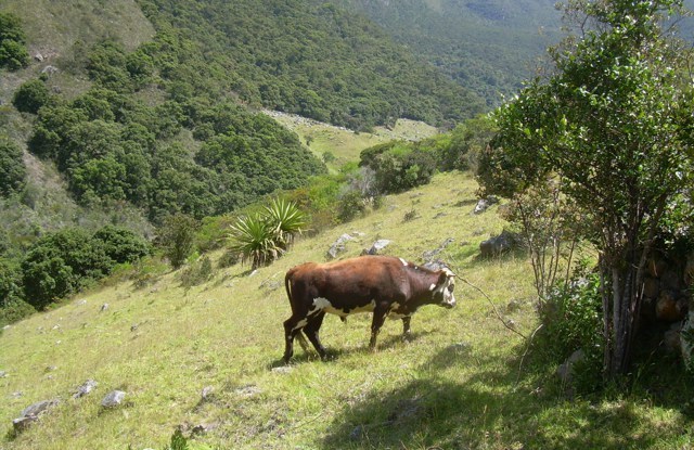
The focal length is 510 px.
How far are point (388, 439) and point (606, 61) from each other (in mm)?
4914

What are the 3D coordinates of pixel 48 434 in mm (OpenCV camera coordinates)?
(-5223, 3659, 8953)

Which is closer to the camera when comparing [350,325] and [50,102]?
[350,325]

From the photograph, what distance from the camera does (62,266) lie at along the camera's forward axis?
38031 mm

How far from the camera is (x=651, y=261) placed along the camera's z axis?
614 centimetres

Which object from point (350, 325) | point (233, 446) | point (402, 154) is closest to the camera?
point (233, 446)

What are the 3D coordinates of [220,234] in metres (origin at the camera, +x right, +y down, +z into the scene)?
(-9.42, 0.73, 38.19)

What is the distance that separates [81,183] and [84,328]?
54484 mm

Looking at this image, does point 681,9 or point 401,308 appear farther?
point 401,308

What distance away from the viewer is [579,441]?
5.07 metres

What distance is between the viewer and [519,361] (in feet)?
23.6

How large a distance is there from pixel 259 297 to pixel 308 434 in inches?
413

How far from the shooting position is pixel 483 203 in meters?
20.0

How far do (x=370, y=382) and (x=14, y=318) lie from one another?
3212cm

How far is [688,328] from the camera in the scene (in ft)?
17.5

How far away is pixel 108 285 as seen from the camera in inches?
1382

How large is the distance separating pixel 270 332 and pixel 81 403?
13.2 ft

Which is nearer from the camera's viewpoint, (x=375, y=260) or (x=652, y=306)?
(x=652, y=306)

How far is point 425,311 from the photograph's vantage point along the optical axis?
11.0 metres

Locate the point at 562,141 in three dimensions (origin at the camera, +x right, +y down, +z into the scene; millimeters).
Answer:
(2133, -827, 5074)

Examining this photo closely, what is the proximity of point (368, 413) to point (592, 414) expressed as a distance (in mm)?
2687

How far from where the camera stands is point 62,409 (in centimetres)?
992

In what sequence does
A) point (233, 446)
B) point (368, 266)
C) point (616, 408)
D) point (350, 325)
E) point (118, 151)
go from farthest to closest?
point (118, 151) > point (350, 325) > point (368, 266) > point (233, 446) > point (616, 408)
